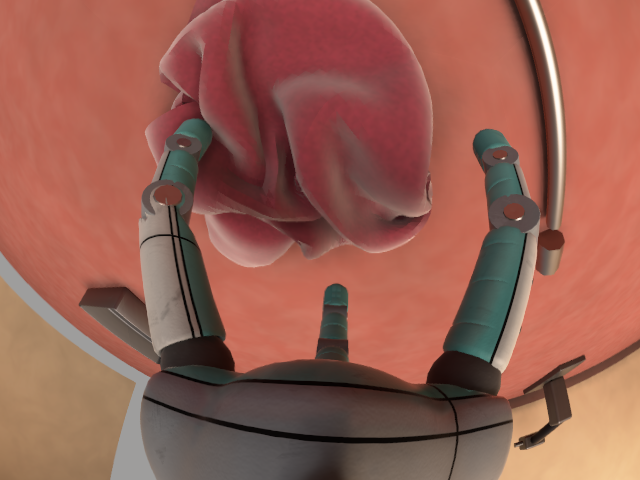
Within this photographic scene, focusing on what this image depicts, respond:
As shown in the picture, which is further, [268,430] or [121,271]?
[121,271]

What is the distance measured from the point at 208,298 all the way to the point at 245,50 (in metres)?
0.10

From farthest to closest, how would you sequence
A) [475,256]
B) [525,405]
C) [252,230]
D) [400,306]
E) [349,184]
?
[525,405] > [400,306] > [475,256] > [252,230] > [349,184]

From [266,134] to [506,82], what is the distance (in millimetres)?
148

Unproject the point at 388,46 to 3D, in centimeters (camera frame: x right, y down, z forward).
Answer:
(2.8, -7.9, 8.0)

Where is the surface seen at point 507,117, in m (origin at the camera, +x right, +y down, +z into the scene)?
(0.122, -0.080, 0.120)

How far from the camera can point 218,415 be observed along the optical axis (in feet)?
0.09

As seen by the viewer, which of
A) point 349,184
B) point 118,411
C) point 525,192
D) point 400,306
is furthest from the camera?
point 118,411

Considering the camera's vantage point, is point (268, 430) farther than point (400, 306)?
No

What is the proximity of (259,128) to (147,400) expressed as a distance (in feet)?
0.38

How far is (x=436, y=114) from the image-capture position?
0.425ft

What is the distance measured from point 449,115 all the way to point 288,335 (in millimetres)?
331

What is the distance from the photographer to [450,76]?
0.11 m

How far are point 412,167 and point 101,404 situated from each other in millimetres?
2883

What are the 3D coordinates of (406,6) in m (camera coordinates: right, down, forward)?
(0.046, -0.123, 0.088)

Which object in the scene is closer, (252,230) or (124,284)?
(252,230)

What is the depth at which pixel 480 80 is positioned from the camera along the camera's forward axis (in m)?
0.11

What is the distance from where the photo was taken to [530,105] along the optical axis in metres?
0.11

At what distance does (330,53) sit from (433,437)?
125 millimetres

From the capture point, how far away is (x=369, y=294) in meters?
0.26

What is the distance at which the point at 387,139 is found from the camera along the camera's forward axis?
0.275 feet

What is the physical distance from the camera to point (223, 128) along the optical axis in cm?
9.7

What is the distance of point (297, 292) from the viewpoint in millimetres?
267
